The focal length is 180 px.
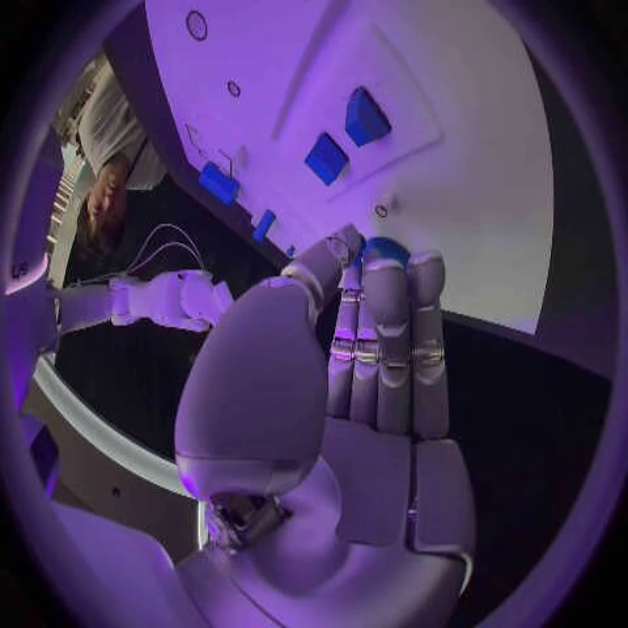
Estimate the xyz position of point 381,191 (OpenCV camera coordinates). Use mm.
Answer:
(47, -69, 108)

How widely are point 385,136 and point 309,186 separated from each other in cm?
8.8

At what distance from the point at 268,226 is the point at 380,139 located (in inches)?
6.79

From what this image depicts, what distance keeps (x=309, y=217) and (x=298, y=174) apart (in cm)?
5.5

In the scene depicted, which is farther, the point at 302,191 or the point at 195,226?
the point at 195,226

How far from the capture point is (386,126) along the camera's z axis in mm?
63

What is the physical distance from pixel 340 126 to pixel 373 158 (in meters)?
0.025

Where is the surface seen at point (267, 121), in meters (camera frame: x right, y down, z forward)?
(-0.035, -0.111, 0.096)

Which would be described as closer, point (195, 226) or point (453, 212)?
point (453, 212)

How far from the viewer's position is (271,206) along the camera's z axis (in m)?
0.219

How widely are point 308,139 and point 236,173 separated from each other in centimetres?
14.4

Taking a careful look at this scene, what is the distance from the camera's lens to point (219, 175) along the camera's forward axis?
19.7 centimetres

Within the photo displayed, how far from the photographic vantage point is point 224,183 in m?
0.204

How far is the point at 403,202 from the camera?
0.105 m

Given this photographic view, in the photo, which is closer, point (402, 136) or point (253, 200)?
point (402, 136)

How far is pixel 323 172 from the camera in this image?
0.305ft

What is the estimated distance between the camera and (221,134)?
0.123m

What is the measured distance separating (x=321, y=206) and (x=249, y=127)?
8.9 cm

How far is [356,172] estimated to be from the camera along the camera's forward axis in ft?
0.330

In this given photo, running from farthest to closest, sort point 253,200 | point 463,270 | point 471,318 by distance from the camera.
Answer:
point 253,200 > point 471,318 > point 463,270

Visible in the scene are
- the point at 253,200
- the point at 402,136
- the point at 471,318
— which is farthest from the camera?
the point at 253,200

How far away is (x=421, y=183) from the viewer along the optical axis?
0.084 meters

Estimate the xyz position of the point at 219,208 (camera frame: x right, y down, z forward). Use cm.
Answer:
(-26.5, -22.8, 40.9)
